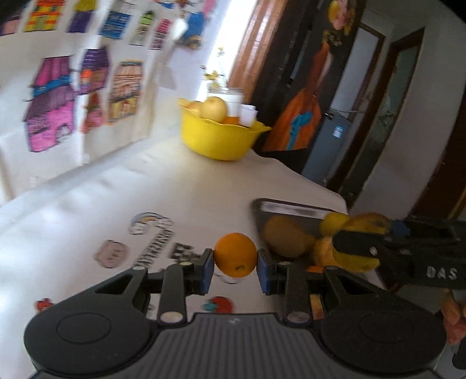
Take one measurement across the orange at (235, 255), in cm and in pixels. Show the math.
Actual size ≈ 3.2 cm
Endpoints: (235, 232), (235, 277)
Size in pixels = 277 - 232 = 45 px
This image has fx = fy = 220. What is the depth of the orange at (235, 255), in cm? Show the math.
Depth = focal length * actual size / size in pixels = 220 * 3.2 / 45 = 15.6 cm
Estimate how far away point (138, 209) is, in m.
0.274
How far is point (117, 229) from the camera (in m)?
0.232
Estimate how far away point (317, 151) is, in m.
1.805
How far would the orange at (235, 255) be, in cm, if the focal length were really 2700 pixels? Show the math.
Depth = focal length * actual size / size in pixels = 2700 * 3.2 / 45 = 192.0 cm
